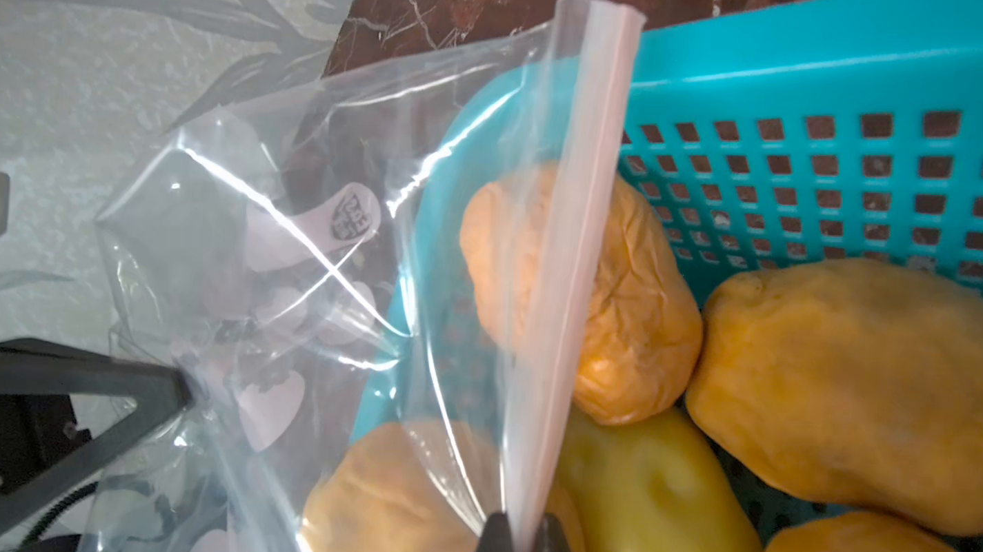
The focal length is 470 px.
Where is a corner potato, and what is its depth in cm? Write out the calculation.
Location: (872, 386)
Endpoints: (863, 506), (921, 272)
Size in pixels = sqrt((921 - 863)**2 + (506 - 272)**2) = 241 px
Physical size ~ 5.8 cm
Distance from the camera = focal length * physical size / size in pixels = 470 * 5.8 / 241 = 11.3 cm
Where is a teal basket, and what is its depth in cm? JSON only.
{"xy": [955, 124], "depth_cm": 9.5}
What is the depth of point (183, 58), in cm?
50.2
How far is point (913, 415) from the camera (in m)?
0.108
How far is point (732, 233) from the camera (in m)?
0.163
